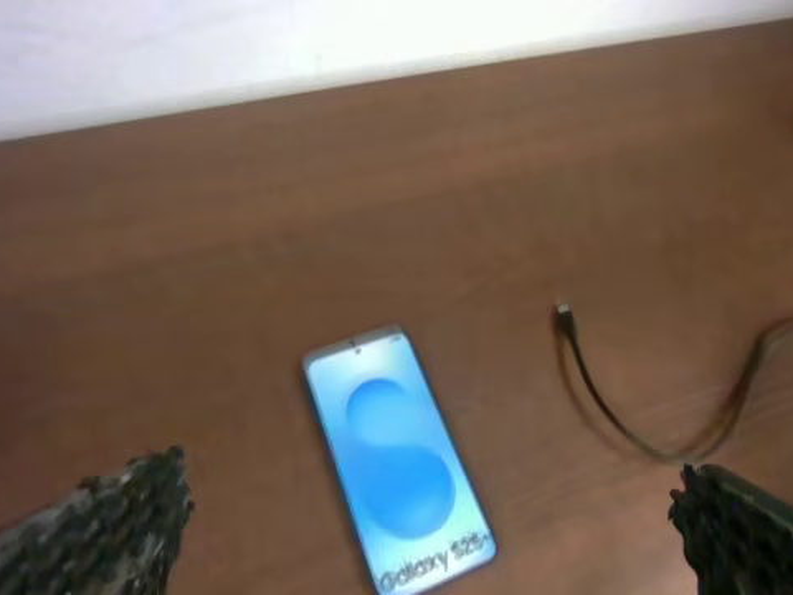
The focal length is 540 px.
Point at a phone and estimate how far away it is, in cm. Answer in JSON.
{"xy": [425, 534], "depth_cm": 31.6}
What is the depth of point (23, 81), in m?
0.404
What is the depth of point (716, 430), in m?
0.382
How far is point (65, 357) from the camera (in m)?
0.348
